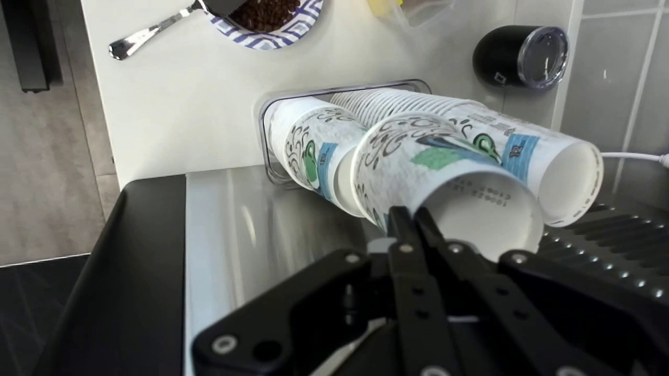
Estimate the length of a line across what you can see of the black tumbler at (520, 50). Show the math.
Physical span ≈ 8.1 cm
Opposite edges: (519, 86), (521, 25)
Apparent span = √((521 - 519)² + (86 - 25)²) = 61 px
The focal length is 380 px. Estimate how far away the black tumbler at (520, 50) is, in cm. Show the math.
Distance = focal length × physical span / apparent span = 380 × 8.1 / 61 = 50.5 cm
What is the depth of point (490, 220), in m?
0.177
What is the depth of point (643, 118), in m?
0.470
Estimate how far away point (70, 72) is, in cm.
114.4
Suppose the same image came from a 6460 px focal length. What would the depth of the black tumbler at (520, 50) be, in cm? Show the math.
Distance = focal length × physical span / apparent span = 6460 × 8.1 / 61 = 857.8 cm
